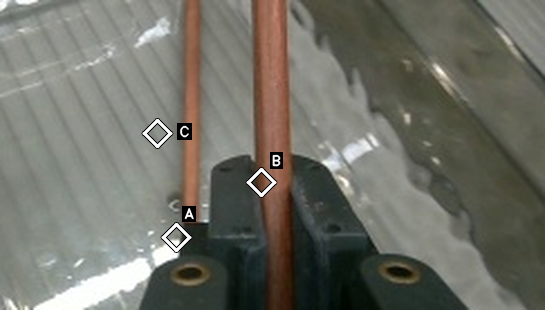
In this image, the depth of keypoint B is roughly nine centimetres.
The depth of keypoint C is twenty-one centimetres.
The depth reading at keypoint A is nineteen centimetres.
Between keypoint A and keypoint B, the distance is ten centimetres.
